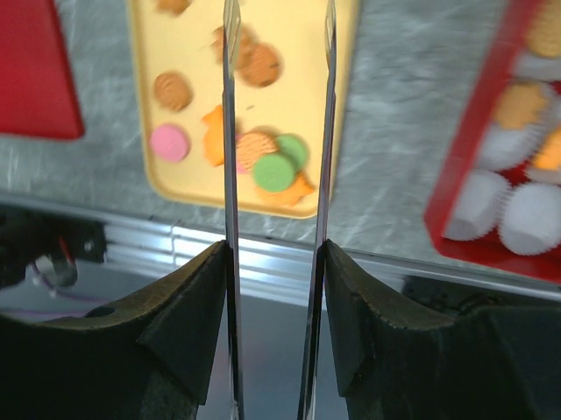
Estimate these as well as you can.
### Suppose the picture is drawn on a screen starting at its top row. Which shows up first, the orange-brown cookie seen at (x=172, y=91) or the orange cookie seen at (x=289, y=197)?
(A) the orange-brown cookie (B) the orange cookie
A

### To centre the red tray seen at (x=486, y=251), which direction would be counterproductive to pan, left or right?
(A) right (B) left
B

